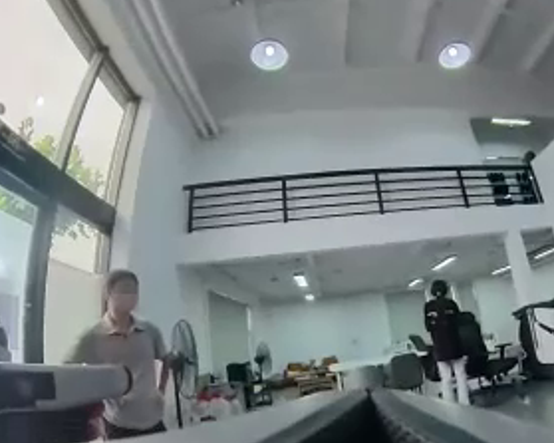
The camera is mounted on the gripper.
Report the depth value at the spot at (179, 171).
A: 8.5 m B: 4.9 m
B
Report the depth value at the spot at (348, 249).
A: 4.2 m B: 2.8 m
A
Report the depth value at the spot at (267, 36).
A: 9.8 m B: 4.9 m
B
Report the depth value at the spot at (447, 142).
A: 4.7 m B: 1.3 m C: 2.5 m D: 8.9 m
A
Report the depth value at the spot at (108, 223).
A: 3.5 m B: 2.4 m
A
